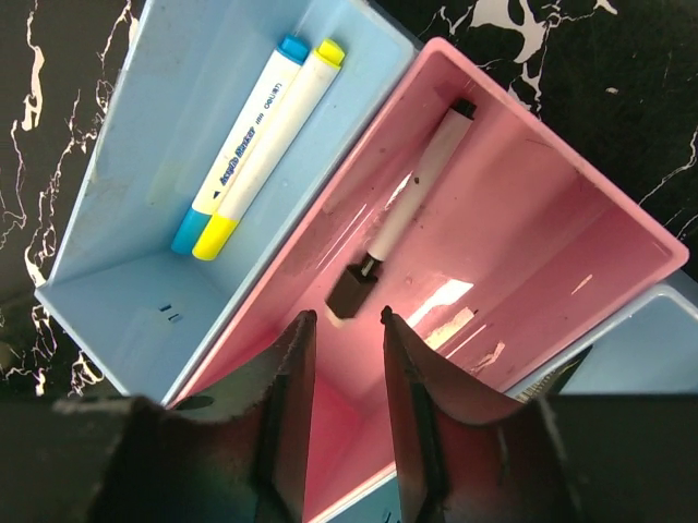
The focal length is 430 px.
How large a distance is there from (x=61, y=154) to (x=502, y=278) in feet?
0.850

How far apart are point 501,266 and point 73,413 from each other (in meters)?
0.164

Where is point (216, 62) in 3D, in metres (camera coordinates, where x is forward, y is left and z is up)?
(0.160, 0.052, 0.077)

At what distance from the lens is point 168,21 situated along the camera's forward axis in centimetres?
12.8

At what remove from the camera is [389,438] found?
16.2cm

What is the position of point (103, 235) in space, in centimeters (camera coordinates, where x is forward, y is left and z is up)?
(18.2, 10.8, 1.3)

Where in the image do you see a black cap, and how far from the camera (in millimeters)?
(352, 291), 189 millimeters

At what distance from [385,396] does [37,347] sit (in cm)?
29.0

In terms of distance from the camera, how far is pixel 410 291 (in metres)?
0.193

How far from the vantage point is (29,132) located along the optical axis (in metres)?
0.257

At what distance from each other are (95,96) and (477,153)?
0.672 feet

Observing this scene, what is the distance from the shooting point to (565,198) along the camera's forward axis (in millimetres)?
157

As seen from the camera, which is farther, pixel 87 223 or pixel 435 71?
pixel 87 223

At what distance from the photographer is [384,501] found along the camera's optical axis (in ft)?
0.674

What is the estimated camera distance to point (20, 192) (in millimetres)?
279

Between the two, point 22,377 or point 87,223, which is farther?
point 22,377

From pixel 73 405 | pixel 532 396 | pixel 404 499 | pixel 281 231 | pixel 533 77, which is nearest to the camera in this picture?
pixel 73 405

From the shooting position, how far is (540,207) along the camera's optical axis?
16.2cm
